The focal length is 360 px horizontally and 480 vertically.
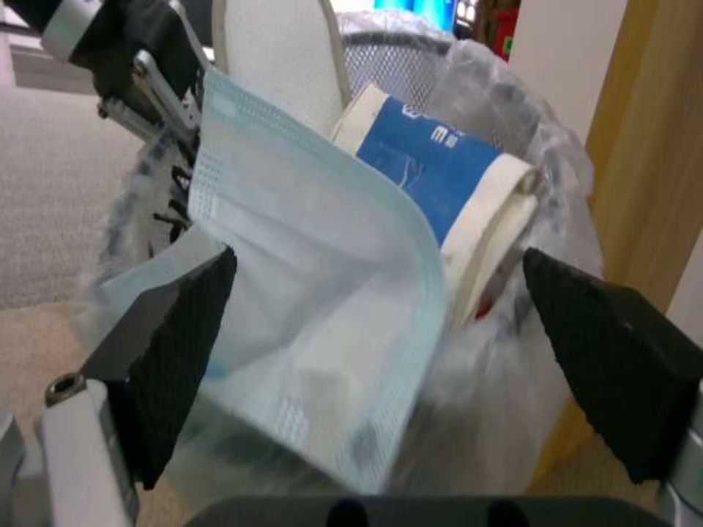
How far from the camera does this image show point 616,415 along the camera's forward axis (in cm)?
8.8

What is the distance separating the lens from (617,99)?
37.7 centimetres

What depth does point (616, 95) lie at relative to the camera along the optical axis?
1.233 ft

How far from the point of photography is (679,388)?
0.241ft

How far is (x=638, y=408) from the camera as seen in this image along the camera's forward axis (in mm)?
81

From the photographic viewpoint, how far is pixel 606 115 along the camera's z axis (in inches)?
15.04

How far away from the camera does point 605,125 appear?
385 mm

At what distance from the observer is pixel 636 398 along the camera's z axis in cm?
8.2

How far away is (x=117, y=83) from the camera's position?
0.246 m
